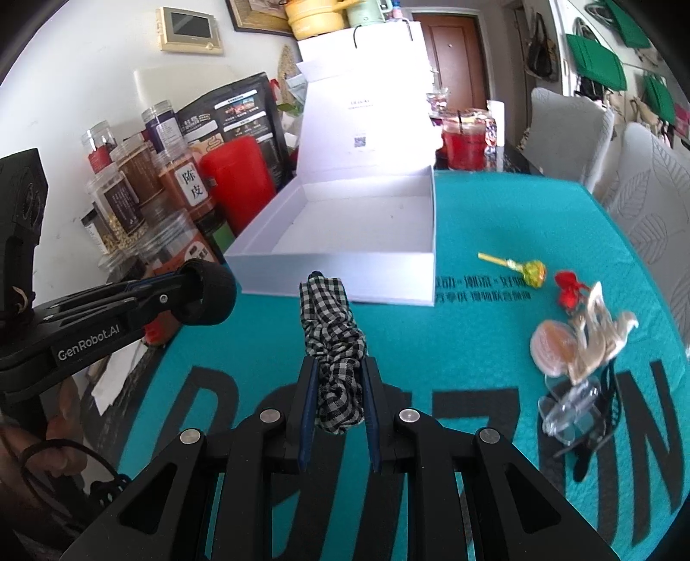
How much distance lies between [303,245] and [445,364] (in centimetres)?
23.7

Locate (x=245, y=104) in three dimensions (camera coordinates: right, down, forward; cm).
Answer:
(-17.9, -36.5, 39.1)

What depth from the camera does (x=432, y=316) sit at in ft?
0.751

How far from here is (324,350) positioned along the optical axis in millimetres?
125

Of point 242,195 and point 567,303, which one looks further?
point 242,195

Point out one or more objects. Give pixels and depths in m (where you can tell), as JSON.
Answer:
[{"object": "round compact", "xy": [550, 348], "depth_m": 0.159}, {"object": "red clip", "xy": [569, 287]}, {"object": "black-and-white checked scrunchie", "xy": [330, 328], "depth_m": 0.132}, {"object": "yellow lollipop", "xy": [528, 270], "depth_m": 0.213}]

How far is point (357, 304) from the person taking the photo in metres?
0.260

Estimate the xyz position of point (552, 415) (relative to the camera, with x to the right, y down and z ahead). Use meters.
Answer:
(0.147, 0.083, 0.124)

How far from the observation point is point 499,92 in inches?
83.79

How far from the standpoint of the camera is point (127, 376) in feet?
0.848

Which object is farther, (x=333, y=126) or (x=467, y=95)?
(x=467, y=95)

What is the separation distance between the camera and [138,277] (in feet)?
0.789

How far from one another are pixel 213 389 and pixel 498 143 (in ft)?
2.661

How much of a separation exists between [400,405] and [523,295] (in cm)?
21.2

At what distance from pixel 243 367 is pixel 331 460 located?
0.122m

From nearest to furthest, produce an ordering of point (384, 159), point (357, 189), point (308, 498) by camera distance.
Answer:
point (308, 498) → point (384, 159) → point (357, 189)

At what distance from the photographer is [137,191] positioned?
0.914ft

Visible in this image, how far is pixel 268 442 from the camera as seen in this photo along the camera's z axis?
67 mm
